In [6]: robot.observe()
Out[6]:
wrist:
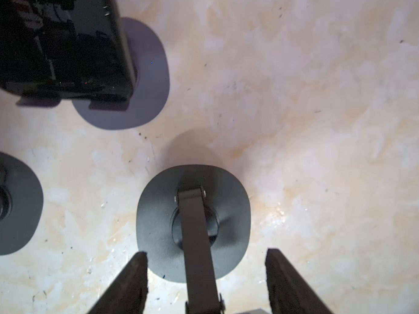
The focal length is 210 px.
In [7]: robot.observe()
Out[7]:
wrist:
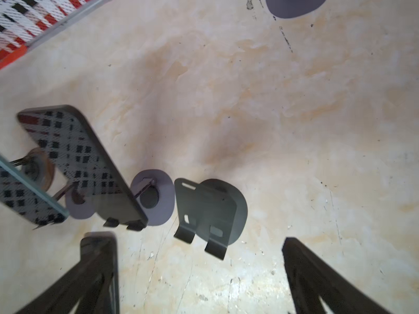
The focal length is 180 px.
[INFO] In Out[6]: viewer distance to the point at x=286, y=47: 17cm
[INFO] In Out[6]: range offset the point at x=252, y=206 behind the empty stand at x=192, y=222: 6cm
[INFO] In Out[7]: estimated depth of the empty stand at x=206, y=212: 16cm
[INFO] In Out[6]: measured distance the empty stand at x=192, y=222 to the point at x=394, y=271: 20cm
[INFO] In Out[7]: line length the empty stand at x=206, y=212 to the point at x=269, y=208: 11cm
